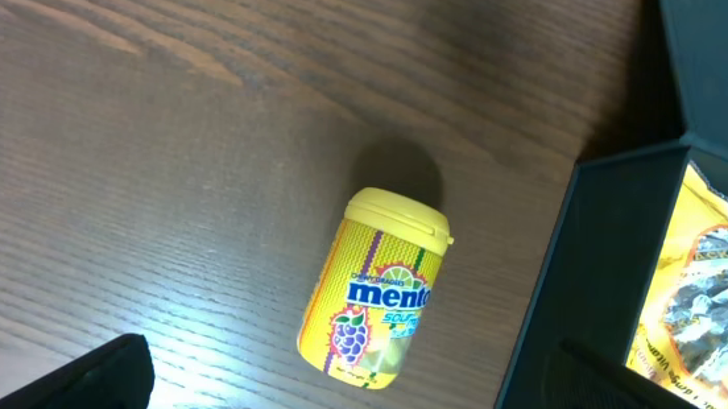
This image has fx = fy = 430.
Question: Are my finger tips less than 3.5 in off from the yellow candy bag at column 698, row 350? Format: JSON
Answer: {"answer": false}

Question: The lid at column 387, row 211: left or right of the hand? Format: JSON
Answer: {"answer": "right"}

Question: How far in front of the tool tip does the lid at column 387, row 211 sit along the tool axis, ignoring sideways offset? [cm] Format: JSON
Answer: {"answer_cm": 11.2}

